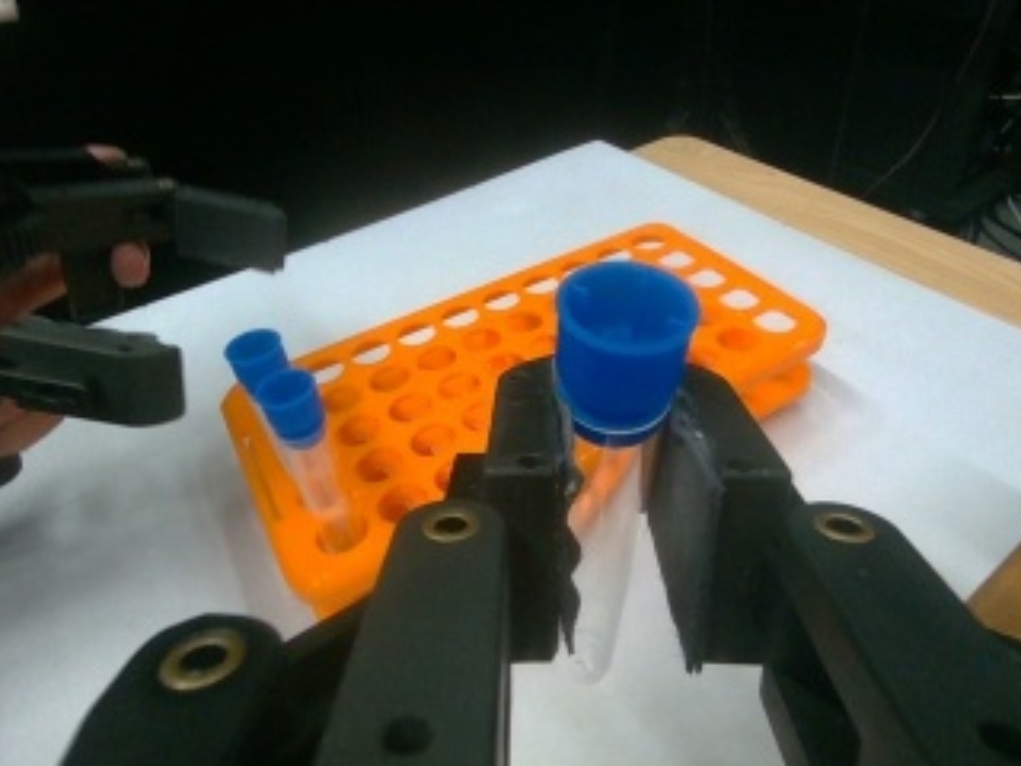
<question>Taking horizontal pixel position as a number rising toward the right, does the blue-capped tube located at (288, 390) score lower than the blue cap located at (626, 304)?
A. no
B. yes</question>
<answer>B</answer>
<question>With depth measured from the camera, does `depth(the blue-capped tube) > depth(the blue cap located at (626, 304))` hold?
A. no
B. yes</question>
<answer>B</answer>
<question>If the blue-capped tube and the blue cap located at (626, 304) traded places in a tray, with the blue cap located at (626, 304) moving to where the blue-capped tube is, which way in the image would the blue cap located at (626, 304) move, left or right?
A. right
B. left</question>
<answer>B</answer>
